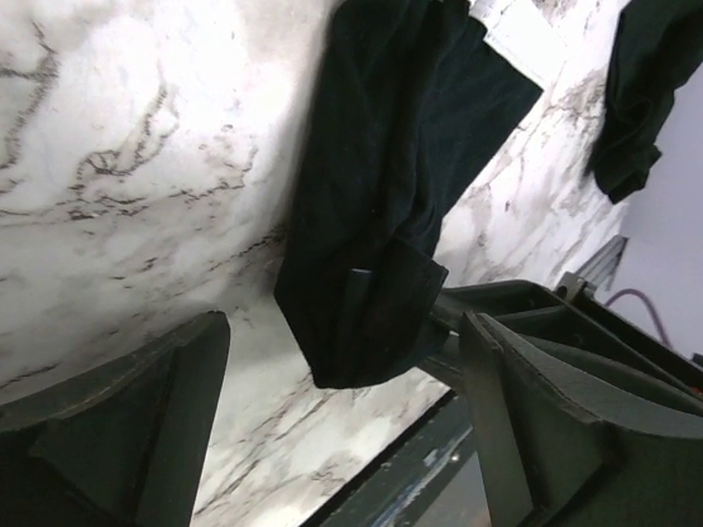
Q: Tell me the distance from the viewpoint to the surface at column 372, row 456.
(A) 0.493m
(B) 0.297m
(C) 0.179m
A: (B)
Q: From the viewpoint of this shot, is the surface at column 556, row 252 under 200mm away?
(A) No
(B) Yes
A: (A)
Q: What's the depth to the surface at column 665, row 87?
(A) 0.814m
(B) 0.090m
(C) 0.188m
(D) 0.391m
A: (D)
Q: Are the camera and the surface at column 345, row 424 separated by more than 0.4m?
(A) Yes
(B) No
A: (B)
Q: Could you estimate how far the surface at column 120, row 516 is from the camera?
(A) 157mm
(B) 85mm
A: (B)
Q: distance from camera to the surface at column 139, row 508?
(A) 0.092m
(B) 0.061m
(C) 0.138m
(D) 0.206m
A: (A)
